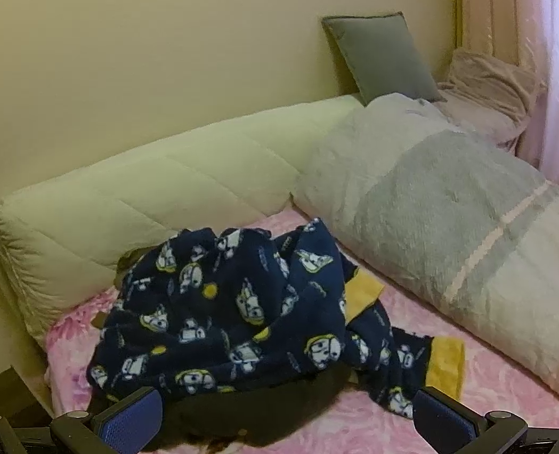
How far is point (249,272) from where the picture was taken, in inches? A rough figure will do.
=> 26 inches
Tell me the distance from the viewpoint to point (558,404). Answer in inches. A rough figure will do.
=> 22 inches
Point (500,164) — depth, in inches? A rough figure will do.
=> 41 inches
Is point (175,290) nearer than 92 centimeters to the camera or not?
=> yes
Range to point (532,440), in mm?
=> 70 millimeters
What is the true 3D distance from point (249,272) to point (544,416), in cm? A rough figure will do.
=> 60 centimeters
